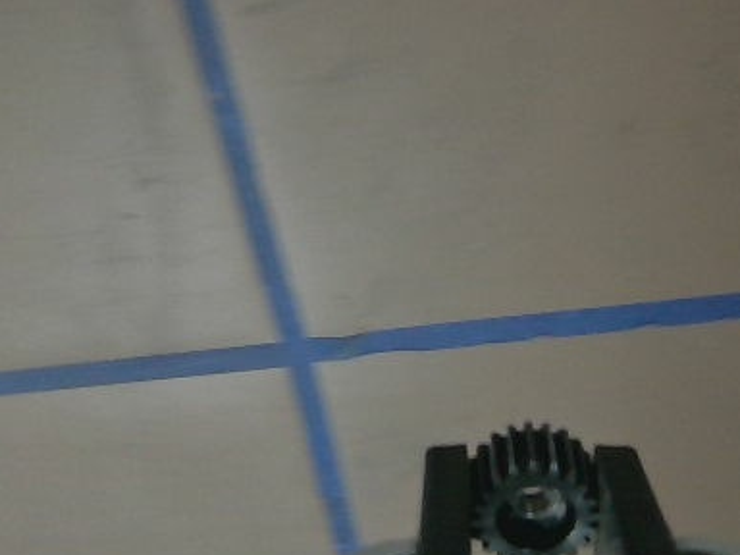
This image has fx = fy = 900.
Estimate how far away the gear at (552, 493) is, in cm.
14.0
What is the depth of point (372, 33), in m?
0.28
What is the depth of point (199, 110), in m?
0.29
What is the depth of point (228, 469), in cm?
33.9
